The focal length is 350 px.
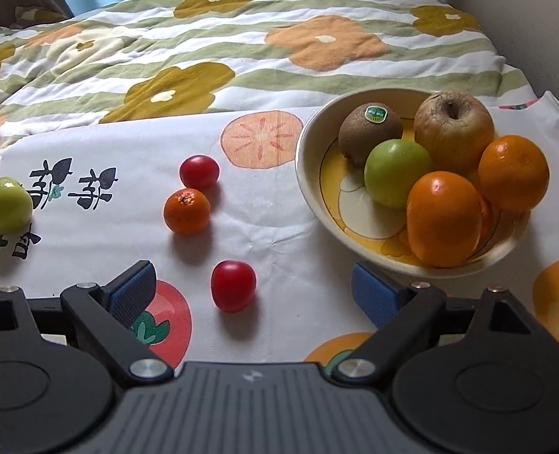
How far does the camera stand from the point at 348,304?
0.774 feet

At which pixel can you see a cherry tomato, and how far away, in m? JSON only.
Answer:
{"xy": [232, 285], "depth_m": 0.225}

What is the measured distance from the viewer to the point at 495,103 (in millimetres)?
605

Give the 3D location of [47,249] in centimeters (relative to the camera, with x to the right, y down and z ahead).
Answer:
(-20.6, 2.6, 26.9)

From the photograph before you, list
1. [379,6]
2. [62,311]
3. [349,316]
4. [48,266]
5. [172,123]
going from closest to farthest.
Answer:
[62,311] → [349,316] → [48,266] → [172,123] → [379,6]

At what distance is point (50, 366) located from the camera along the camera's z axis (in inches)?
2.04

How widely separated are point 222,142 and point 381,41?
2.109 ft

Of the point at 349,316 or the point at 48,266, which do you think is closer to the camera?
the point at 349,316

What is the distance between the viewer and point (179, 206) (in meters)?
0.255

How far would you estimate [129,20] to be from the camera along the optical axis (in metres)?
0.938

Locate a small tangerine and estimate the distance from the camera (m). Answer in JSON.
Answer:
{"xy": [186, 210], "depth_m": 0.255}

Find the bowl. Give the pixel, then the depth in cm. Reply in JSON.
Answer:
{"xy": [310, 174], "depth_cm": 27.2}

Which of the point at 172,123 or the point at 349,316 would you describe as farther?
the point at 172,123

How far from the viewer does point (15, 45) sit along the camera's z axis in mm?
879

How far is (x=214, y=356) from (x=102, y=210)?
16.8cm

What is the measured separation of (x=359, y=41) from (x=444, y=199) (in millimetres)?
716

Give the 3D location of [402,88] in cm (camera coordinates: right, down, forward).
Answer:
(12.2, -13.0, 31.1)

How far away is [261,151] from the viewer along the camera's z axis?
0.320 meters

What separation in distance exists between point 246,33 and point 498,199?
0.789 meters

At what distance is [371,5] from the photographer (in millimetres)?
868
